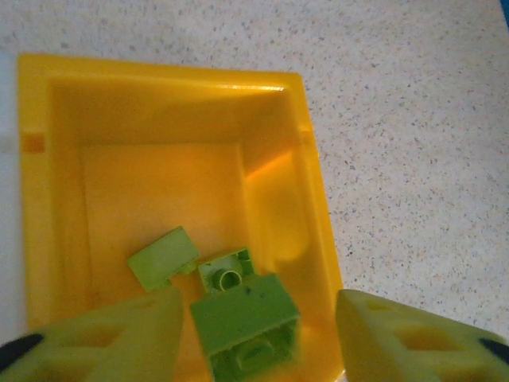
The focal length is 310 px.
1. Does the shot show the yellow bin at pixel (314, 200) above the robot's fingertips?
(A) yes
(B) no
A
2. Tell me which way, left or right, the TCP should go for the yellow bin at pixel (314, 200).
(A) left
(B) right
B
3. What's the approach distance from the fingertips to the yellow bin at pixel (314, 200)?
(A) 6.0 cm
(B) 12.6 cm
A
